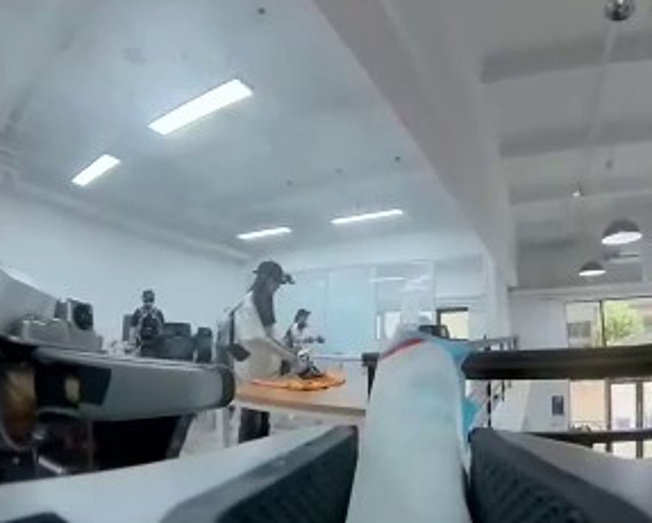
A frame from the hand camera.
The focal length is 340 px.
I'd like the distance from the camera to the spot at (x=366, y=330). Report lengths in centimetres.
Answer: 606.9 cm
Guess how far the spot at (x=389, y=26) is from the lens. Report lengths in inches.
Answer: 45.5 in
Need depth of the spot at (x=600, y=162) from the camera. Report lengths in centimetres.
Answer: 382.5 cm
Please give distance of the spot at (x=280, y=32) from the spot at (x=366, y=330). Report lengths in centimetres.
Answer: 475.4 cm
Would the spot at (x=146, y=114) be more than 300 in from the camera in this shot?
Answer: No
